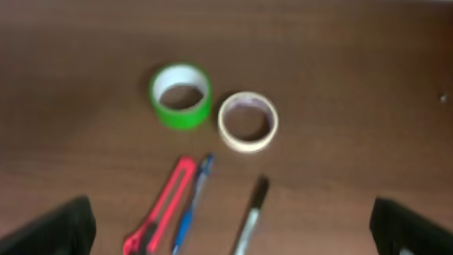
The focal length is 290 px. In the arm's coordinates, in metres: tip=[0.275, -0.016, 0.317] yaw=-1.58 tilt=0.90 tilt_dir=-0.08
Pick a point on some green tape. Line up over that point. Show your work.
Green tape: pixel (181, 96)
Where the gripper would land: (212, 241)
Error right in the image ≈ -0.060 m
Error up in the image ≈ 0.217 m
Image right, in the arm's axes = (cos(yaw), sin(yaw)) = (cos(-1.58), sin(-1.58)) = (-0.009, -1.000)
Image up, in the arm's axes = (-sin(yaw), cos(yaw)) = (1.000, -0.009)
Move = error right · image right + error up · image up = -0.060 · (-0.009, -1.000) + 0.217 · (1.000, -0.009) = (0.218, 0.058) m
Goal = tip + move = (0.275, -0.016) + (0.218, 0.058) = (0.493, 0.042) m
Distance to move = √(0.218² + 0.058²) = 0.226 m
Already lined up (within 0.02 m)? 0.226 ≥ 0.02, so no
